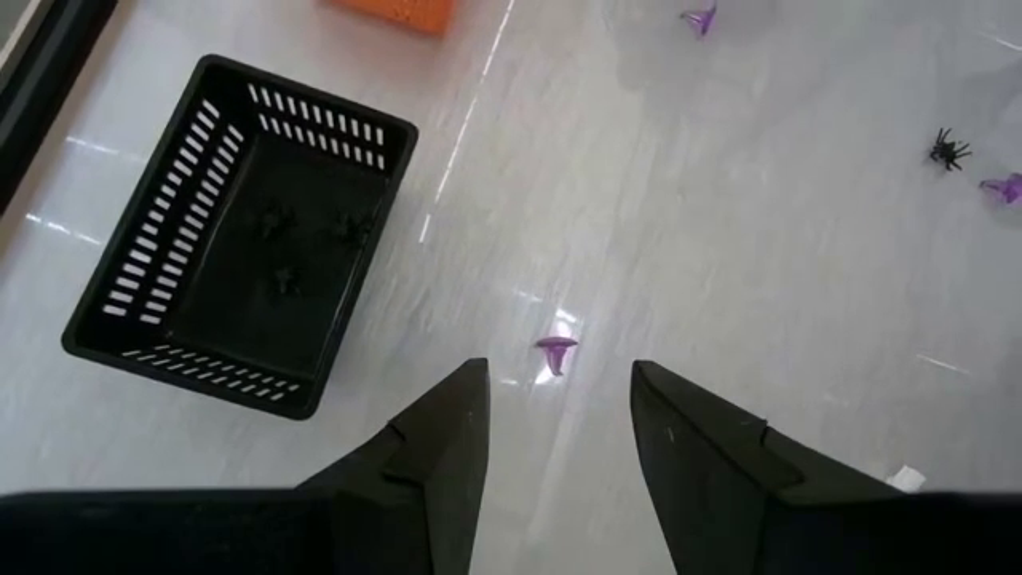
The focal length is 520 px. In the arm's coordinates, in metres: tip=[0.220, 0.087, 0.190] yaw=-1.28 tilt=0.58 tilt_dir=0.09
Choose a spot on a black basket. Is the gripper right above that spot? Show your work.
Black basket: pixel (217, 302)
Where the gripper would land: (491, 397)
Error right in the image: about -0.152 m
Error up in the image: about 0.051 m
Image right, in the arm's axes = (cos(yaw), sin(yaw)) = (cos(-1.28), sin(-1.28)) = (0.287, -0.958)
Image up, in the arm's axes = (-sin(yaw), cos(yaw)) = (0.958, 0.287)
Move = error right * image right + error up * image up = -0.152 * (0.287, -0.958) + 0.051 * (0.958, 0.287) = (0.005, 0.160) m
Target = tip + move = (0.220, 0.087) + (0.005, 0.160) = (0.225, 0.247) m
Distance to move = sqrt(0.005^2 + 0.160^2) = 0.160 m
Lined up (within 0.02 m)? 0.160 >= 0.02, so no
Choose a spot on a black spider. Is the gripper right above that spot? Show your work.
Black spider: pixel (946, 154)
Where the gripper would land: (491, 397)
Error right in the image: about 0.334 m
Error up in the image: about 0.176 m
Image right, in the arm's axes = (cos(yaw), sin(yaw)) = (cos(-1.28), sin(-1.28)) = (0.287, -0.958)
Image up, in the arm's axes = (-sin(yaw), cos(yaw)) = (0.958, 0.287)
Move = error right * image right + error up * image up = 0.334 * (0.287, -0.958) + 0.176 * (0.958, 0.287) = (0.264, -0.269) m
Target = tip + move = (0.220, 0.087) + (0.264, -0.269) = (0.484, -0.182) m
Distance to move = sqrt(0.264^2 + (-0.269)^2) = 0.377 m
Lined up (within 0.02 m)? 0.377 >= 0.02, so no
